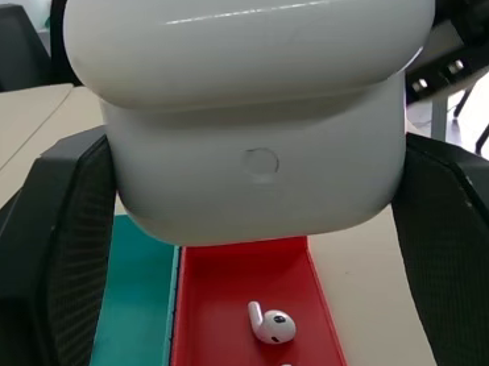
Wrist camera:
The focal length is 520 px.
**Question:** From this vantage point, how far off is the earbud at column 273, row 327?
1) 57.7 cm
2) 27.9 cm
3) 13.5 cm
4) 119.4 cm
**Answer:** 2

**Question:** How long is the earbud at column 273, row 327?
1) 8.7 cm
2) 4.9 cm
3) 2.8 cm
**Answer:** 3

**Question:** To grasp the earbud at column 273, row 327, what opening width is needed?
1) 2.9 cm
2) 1.8 cm
**Answer:** 2

